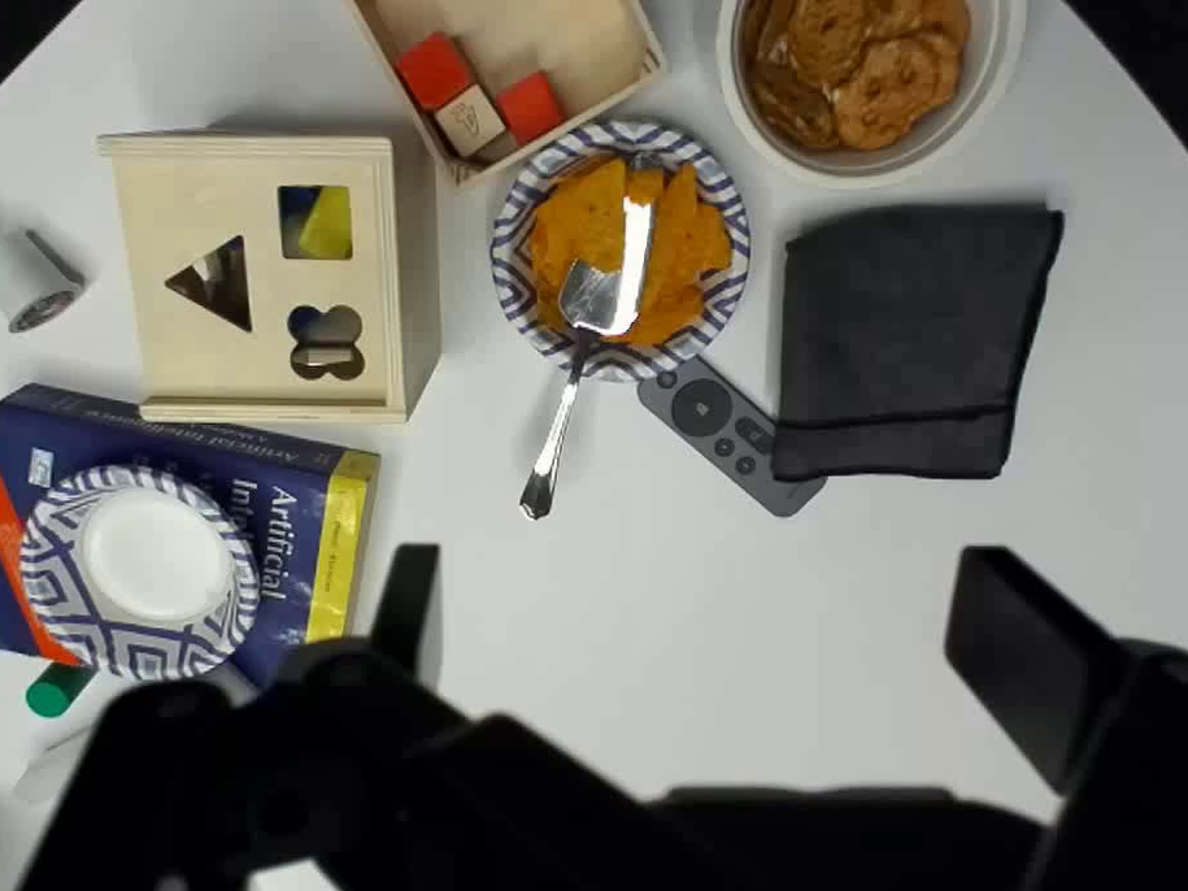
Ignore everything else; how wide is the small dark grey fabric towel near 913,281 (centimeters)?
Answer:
Maybe 15.4 centimeters.
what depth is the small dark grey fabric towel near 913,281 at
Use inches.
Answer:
Its depth is about 22.2 inches.
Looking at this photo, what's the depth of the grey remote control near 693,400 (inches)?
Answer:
Estimated at 24.0 inches.
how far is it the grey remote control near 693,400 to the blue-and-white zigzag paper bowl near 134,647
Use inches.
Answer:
Best guess: 16.2 inches.
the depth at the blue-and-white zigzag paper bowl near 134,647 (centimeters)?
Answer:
About 65.1 centimeters.
